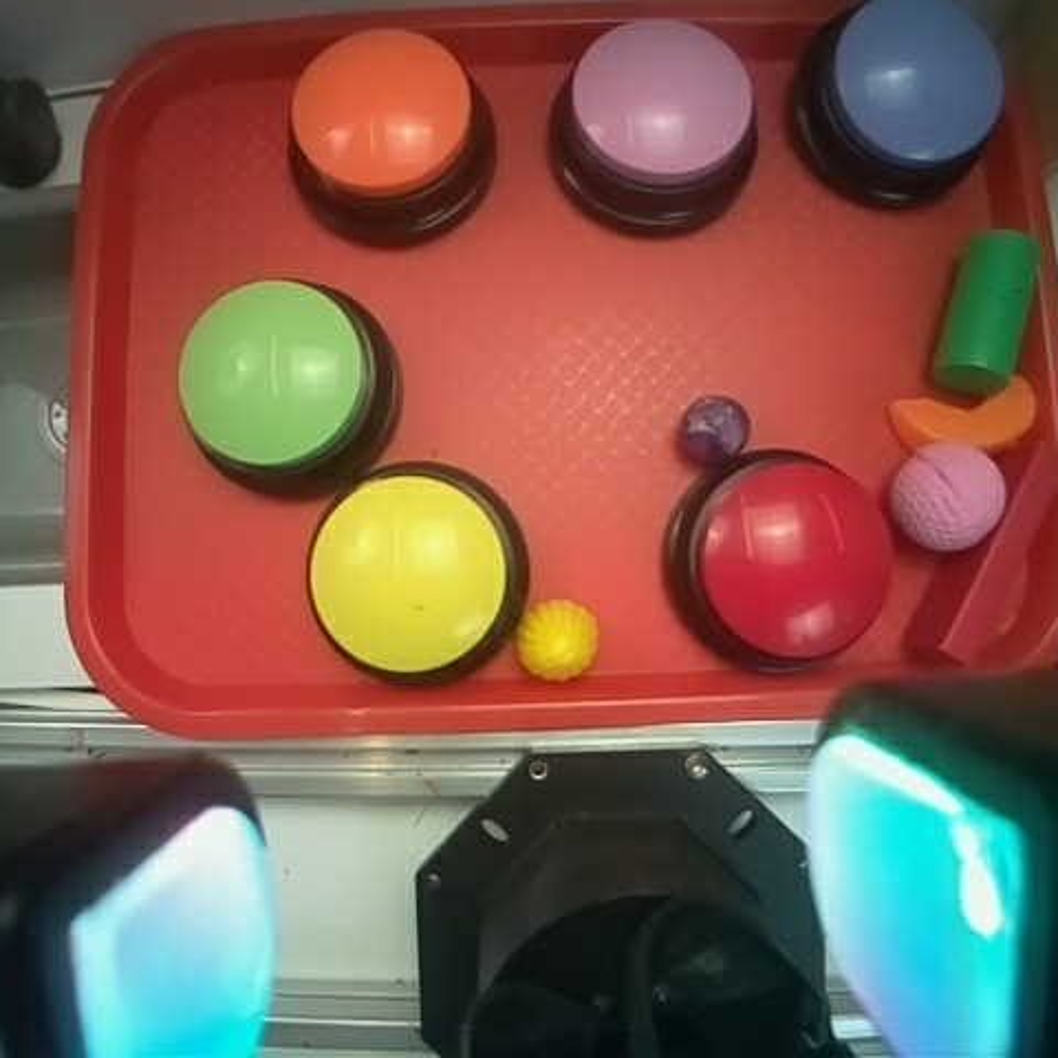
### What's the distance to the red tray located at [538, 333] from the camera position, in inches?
about 12.0 in

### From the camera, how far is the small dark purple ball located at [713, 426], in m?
about 0.278 m

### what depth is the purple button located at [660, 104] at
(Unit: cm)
about 27.9 cm

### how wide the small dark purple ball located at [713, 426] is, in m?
about 0.030 m

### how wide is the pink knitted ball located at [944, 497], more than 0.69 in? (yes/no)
yes

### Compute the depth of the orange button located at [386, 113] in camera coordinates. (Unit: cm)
about 27.9 cm

